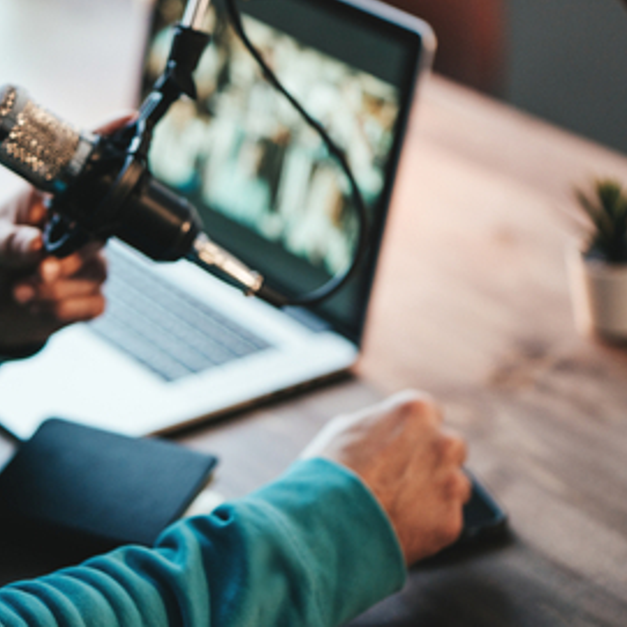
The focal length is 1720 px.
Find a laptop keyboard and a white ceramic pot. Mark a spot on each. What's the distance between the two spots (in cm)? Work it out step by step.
Laptop keyboard: pixel (167, 325), depth ≈ 139.7 cm
White ceramic pot: pixel (611, 294), depth ≈ 137.4 cm
Offset in the image plane ≈ 35.7 cm
Depth offset = 139.7 - 137.4 = 2.3 cm
Straight-line distance = √(offset in the image plane² + depth offset²) = √(35.7² + 2.3²) = 35.8 cm
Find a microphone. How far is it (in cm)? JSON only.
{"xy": [100, 188], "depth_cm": 108.3}
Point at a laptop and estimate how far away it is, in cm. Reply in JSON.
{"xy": [239, 209], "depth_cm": 148.7}
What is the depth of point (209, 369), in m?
1.341
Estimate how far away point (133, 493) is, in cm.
115.0
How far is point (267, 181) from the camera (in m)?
1.459
